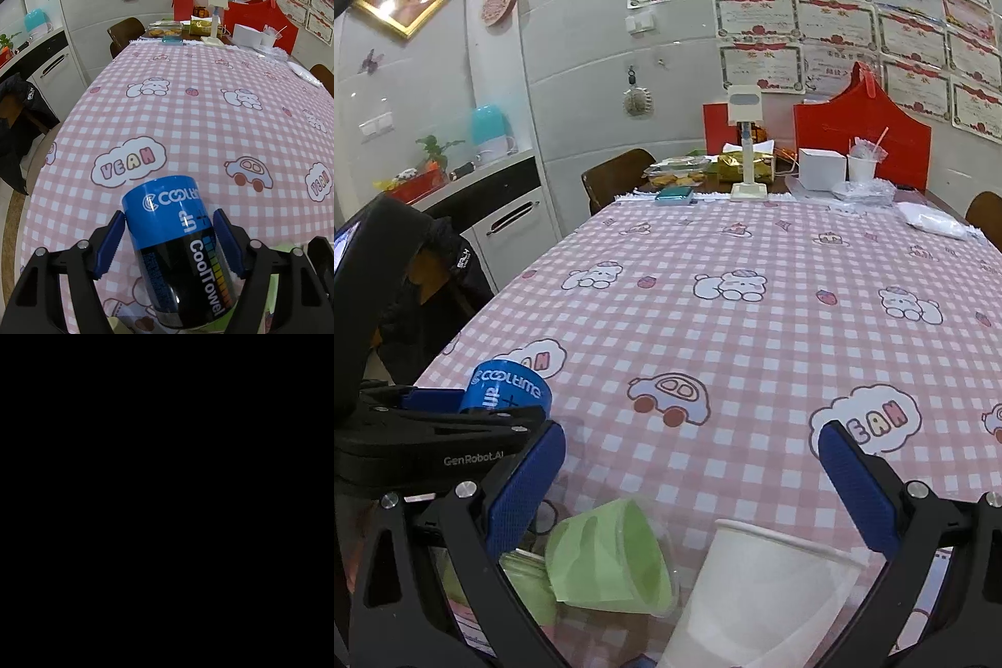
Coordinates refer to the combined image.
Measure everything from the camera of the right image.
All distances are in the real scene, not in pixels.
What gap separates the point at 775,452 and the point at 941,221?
0.555 meters

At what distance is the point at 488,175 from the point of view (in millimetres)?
987

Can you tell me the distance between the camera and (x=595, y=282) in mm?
380

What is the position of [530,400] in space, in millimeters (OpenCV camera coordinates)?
(-87, 41, 183)

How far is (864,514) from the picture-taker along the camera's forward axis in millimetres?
68

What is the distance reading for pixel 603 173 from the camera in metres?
0.703

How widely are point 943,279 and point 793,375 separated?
0.289 meters

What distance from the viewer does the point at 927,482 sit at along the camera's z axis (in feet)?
0.450

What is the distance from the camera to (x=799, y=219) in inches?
17.96

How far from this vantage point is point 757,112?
0.464 m

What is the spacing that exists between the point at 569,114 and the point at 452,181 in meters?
0.543

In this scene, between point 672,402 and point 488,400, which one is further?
point 672,402

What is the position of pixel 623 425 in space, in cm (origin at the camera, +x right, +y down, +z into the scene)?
(-3.2, 6.6, 21.9)

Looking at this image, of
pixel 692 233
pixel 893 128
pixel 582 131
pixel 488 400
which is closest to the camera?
pixel 488 400

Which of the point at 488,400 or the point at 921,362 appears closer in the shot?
the point at 488,400

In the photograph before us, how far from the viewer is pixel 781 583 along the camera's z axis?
78 millimetres

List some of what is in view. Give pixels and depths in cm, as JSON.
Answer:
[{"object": "red bag", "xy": [866, 129], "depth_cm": 59.5}, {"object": "white box", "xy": [820, 170], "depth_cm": 56.4}, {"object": "green plastic cup", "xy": [615, 560], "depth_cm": 9.9}, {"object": "white paper cup", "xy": [764, 592], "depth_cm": 7.8}, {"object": "lamp stand", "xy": [748, 154], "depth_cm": 53.8}]

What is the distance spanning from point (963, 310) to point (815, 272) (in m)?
0.196
